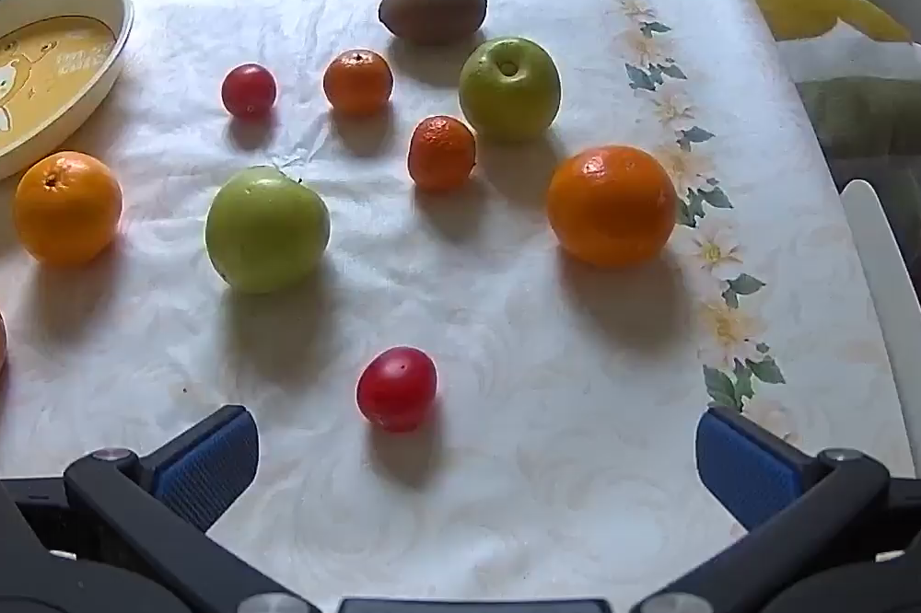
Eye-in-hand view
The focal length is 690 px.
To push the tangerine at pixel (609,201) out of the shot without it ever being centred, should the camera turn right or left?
left
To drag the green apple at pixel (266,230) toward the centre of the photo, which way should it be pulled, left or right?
right
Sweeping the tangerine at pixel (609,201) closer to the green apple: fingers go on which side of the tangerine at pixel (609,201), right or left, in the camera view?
right
